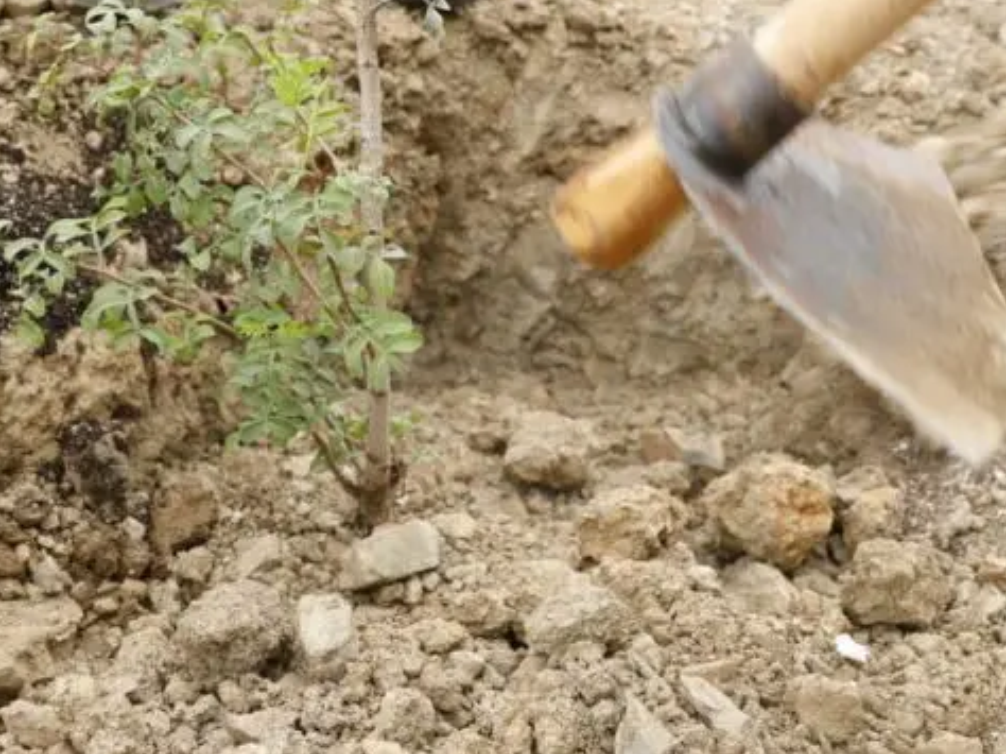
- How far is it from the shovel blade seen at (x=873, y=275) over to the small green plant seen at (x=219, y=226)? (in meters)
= 0.500
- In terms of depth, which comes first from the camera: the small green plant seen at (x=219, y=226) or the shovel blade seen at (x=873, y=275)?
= shovel blade
